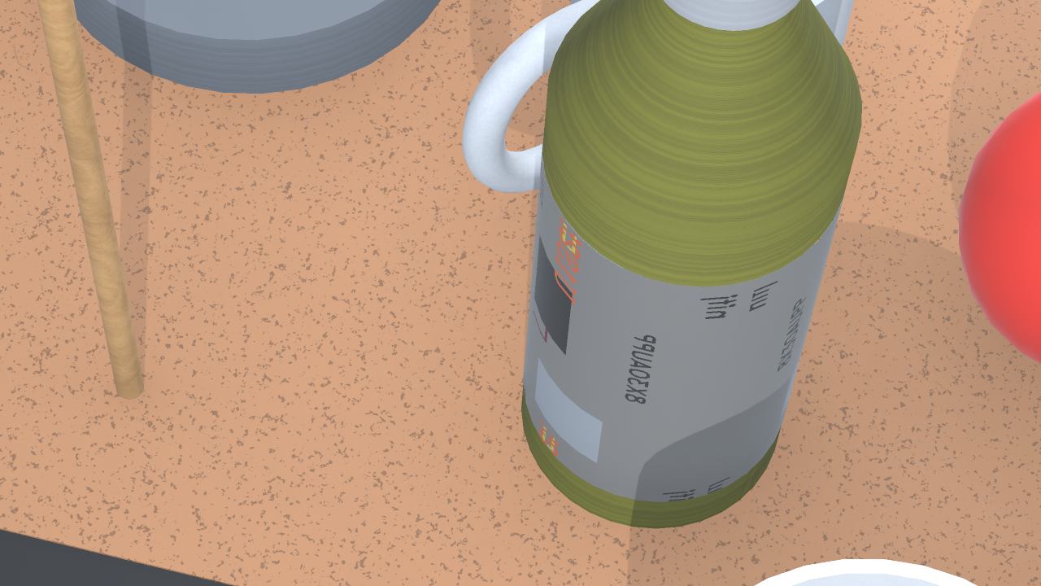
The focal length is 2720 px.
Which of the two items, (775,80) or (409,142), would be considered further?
(409,142)

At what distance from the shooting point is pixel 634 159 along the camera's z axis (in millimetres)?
514

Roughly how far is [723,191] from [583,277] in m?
0.049

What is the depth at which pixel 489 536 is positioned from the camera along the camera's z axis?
0.634 m

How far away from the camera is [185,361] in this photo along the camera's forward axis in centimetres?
65.4

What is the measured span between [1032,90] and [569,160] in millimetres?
216

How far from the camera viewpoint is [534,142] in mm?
688

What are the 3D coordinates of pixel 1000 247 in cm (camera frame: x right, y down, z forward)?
(11.0, -1.1, 62.2)

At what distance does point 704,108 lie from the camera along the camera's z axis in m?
0.503

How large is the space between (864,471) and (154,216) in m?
0.185

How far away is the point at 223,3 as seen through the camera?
676 mm

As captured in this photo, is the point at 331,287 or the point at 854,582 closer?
the point at 854,582

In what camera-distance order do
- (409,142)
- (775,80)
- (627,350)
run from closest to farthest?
(775,80) < (627,350) < (409,142)

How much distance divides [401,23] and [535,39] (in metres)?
0.094

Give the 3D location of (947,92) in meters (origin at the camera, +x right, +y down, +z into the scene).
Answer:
(0.110, -0.052, 0.700)

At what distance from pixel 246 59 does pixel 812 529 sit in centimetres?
18.2

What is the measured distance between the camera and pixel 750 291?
0.541 meters

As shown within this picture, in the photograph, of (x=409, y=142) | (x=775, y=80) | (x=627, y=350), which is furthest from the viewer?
(x=409, y=142)

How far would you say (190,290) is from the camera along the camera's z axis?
0.663 metres

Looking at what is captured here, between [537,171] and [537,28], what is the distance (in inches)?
2.06

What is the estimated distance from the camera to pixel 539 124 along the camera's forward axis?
27.18 inches

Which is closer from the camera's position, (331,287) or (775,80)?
(775,80)

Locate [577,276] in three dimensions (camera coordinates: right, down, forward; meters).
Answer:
(0.012, -0.003, 0.553)
